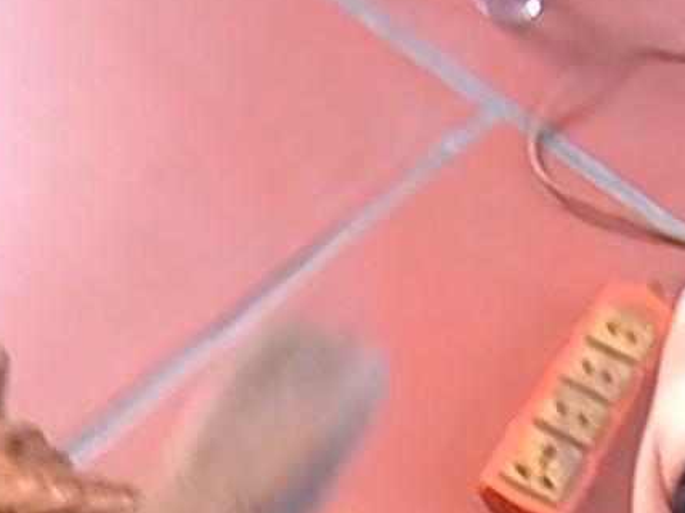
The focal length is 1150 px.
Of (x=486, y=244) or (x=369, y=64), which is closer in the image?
(x=486, y=244)

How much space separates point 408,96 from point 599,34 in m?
0.189

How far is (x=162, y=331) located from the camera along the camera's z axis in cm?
87.8

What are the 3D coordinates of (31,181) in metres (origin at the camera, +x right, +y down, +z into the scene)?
(-0.250, -0.059, 0.961)

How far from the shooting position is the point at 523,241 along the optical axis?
35.80 inches

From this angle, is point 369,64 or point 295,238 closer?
point 295,238

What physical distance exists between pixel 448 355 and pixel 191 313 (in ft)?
0.647

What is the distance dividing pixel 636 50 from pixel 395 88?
217 millimetres

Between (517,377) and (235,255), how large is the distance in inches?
9.38

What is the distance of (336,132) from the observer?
0.980 metres

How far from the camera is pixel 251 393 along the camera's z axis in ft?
1.259

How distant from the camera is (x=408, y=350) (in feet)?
2.871

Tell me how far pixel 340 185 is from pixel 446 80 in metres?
0.149

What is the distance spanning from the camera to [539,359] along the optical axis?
0.865 metres

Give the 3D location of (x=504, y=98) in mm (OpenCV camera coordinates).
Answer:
(141, -136, 998)

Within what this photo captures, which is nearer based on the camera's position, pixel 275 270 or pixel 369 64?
pixel 275 270

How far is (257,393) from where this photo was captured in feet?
1.260

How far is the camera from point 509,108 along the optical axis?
989 mm

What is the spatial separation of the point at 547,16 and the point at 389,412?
0.429 metres

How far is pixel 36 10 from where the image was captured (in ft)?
3.558

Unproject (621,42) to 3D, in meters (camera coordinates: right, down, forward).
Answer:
(0.252, -0.192, 1.033)
